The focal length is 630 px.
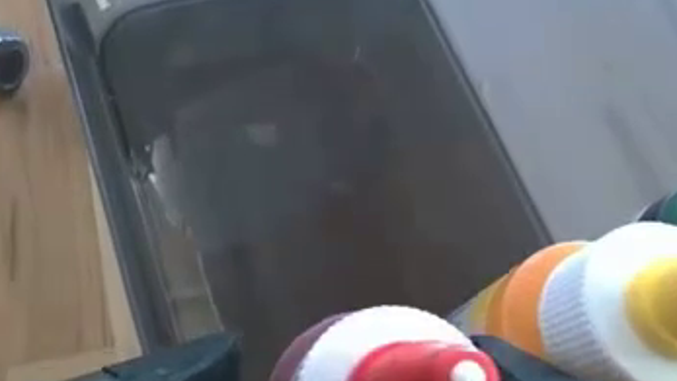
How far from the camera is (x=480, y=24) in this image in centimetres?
23.8

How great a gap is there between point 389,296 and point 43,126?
12.1 cm

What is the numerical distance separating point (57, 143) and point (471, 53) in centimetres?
14.4

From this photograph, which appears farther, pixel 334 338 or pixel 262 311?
pixel 262 311

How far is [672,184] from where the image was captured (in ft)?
0.733

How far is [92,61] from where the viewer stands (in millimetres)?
207

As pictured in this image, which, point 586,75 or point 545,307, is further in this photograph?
point 586,75

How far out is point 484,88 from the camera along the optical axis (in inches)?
8.92

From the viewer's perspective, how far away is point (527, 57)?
236 millimetres

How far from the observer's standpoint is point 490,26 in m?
0.239

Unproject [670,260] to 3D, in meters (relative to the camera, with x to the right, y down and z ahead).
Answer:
(0.047, 0.010, 0.091)

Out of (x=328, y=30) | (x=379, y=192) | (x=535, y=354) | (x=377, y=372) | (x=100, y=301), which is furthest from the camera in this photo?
(x=328, y=30)

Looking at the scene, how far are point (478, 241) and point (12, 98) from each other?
15.5 centimetres

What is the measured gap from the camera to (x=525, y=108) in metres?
0.226

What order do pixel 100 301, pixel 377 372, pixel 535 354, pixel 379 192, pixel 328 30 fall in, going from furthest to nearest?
pixel 328 30, pixel 379 192, pixel 100 301, pixel 535 354, pixel 377 372

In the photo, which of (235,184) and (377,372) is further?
(235,184)

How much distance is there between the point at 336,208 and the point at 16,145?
0.333 feet

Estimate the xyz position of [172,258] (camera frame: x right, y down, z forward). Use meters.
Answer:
(-0.049, 0.020, 0.182)

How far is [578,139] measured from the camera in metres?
0.225

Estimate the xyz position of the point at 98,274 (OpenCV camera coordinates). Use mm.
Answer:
(-70, 25, 179)

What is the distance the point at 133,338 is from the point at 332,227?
0.067m

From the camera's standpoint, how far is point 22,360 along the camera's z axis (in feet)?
0.539
